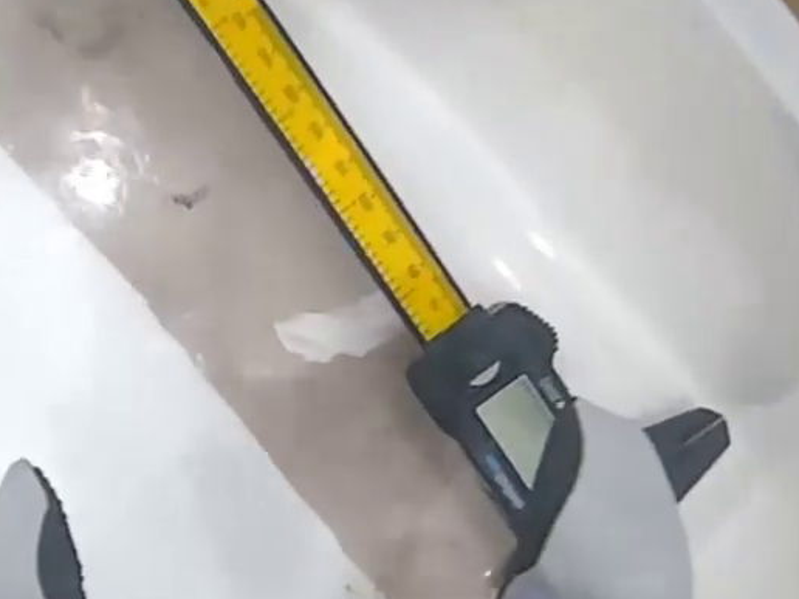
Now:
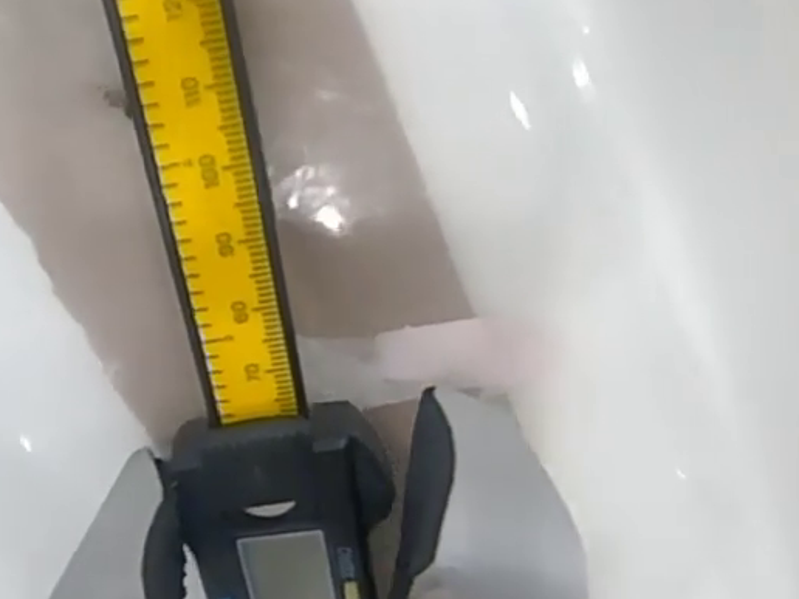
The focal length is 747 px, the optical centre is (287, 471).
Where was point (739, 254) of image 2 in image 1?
[524, 242]
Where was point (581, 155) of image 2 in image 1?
[409, 198]
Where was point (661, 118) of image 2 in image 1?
[450, 171]
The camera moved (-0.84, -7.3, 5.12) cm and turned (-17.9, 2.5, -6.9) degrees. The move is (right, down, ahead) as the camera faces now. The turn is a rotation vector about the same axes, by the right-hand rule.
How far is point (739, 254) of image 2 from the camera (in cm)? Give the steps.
Match in image 1: (524, 242)
Lens distortion: too large to triangulate
Estimated depth ~ 11.5 cm
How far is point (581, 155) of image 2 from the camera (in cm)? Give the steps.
Match in image 1: (409, 198)
Lens distortion: small
Corrected for the turn = (409, 198) rotated by (17.9, -2.5, 6.9) degrees = (448, -88)
Disparity in y = -88 - 155 = -243 px
Pixels from centre = -88 - 471 = -559 px
Depth = (focal length * move down - pixels from centre * move ahead) / disparity = (747 * (-7.3) - (-559) * 5.12) / (-243) = (-5453.1 - (-2862.08)) / (-243) = -2591.02 / (-243) = 10.7 cm
